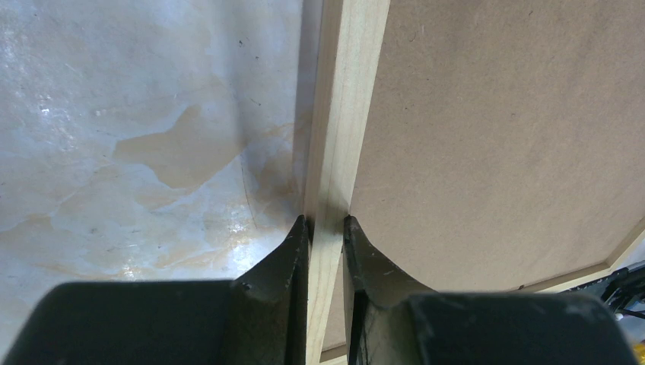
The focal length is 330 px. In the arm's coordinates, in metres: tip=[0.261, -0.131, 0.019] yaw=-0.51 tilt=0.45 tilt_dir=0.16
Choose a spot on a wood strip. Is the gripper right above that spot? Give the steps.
Wood strip: at (352, 26)
Where the gripper would land: (328, 225)
Offset right in the image ≈ 0.006 m
Offset up in the image ≈ 0.083 m
Image right, in the arm's axes = (cos(yaw), sin(yaw)) = (cos(-0.51), sin(-0.51)) = (0.873, -0.488)
Image up, in the arm's axes = (-sin(yaw), cos(yaw)) = (0.488, 0.873)
Move = offset right · image right + offset up · image up = 0.006 · (0.873, -0.488) + 0.083 · (0.488, 0.873) = (0.046, 0.070) m
Target = tip + move = (0.261, -0.131) + (0.046, 0.070) = (0.307, -0.061) m
Distance to move = √(0.046² + 0.070²) = 0.084 m
Lined up (within 0.02 m)? 0.084 ≥ 0.02, so no
